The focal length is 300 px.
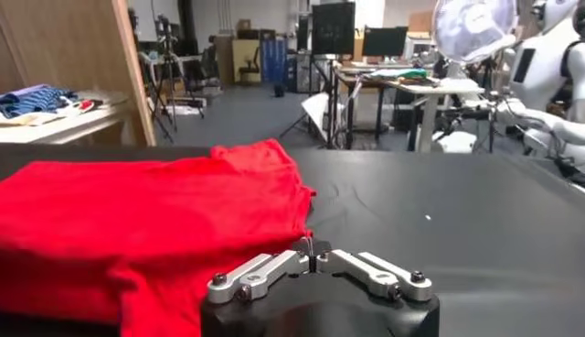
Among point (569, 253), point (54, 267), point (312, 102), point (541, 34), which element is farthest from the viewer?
point (312, 102)

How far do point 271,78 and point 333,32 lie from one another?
5.136 meters

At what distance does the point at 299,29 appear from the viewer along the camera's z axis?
9.404 ft

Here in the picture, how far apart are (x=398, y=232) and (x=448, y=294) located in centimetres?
9.8

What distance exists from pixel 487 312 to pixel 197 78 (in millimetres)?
6222

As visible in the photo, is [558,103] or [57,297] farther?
[558,103]

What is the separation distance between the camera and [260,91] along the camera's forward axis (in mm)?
6219

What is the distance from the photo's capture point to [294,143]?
319.4 cm

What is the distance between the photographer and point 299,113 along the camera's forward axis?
442.4 cm

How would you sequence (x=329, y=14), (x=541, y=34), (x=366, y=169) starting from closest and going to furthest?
(x=366, y=169) → (x=541, y=34) → (x=329, y=14)

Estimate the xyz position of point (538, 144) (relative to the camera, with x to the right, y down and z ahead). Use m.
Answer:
(1.215, -0.146, 1.483)

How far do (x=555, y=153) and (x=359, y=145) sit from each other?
5.662ft

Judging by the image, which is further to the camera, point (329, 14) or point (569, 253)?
point (329, 14)

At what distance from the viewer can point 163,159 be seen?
585 millimetres

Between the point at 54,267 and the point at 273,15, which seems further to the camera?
the point at 273,15

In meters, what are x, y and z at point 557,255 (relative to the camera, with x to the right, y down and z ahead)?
(0.281, 0.088, 0.319)

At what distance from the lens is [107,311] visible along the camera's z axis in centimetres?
23.6

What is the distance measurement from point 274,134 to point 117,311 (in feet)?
10.827

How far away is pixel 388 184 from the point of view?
1.567 feet

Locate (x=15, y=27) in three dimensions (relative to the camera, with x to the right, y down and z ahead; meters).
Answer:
(-1.176, -0.617, 1.265)

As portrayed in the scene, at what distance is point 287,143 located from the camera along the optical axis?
3.198 metres

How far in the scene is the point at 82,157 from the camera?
1.975ft

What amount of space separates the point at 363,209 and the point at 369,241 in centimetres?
7.1
